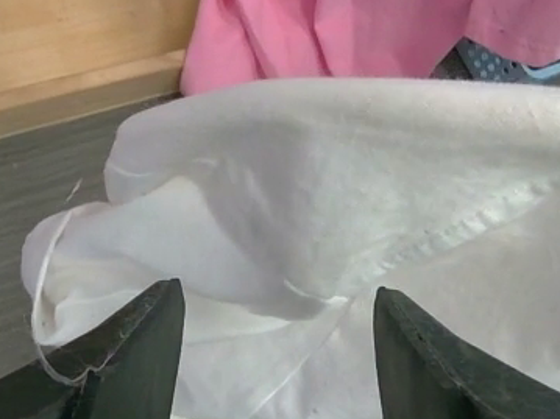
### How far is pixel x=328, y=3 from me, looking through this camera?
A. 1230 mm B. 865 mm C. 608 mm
C

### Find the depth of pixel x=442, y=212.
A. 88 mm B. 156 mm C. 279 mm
B

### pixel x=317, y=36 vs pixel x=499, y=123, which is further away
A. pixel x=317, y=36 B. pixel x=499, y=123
A

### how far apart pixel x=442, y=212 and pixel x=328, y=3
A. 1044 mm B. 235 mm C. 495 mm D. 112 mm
C

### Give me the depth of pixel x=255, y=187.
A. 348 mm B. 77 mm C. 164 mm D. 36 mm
C

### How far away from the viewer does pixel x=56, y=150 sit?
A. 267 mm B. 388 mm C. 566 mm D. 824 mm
C

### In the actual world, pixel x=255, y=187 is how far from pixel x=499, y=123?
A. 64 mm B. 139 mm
A

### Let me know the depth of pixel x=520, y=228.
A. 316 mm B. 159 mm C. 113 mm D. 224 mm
B

